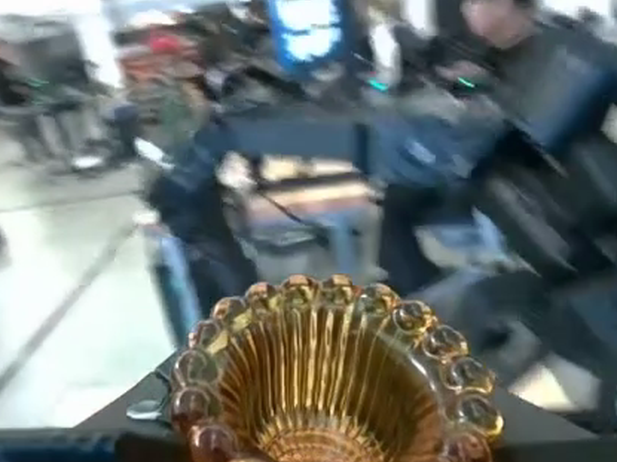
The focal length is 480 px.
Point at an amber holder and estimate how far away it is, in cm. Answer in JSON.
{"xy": [335, 388], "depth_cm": 8.6}
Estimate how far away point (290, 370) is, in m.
0.087
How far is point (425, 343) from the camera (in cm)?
8.0
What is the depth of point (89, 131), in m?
5.078
